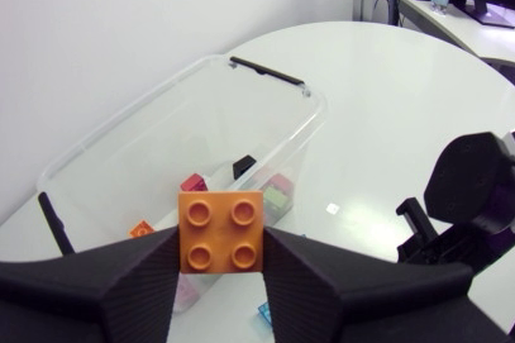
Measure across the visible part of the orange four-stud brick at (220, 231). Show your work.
Actual size ≈ 3.2 cm
Edge pixels: (220, 191), (220, 274)
Apparent size = 274 - 191 = 83 px
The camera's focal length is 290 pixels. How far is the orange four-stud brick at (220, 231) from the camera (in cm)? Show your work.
Depth = focal length * actual size / apparent size = 290 * 3.2 / 83 = 11.2 cm
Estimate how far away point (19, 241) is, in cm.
43.8
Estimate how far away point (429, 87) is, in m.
0.516
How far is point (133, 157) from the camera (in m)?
0.350
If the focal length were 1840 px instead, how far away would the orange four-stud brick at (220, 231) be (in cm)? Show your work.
Depth = focal length * actual size / apparent size = 1840 * 3.2 / 83 = 70.9 cm
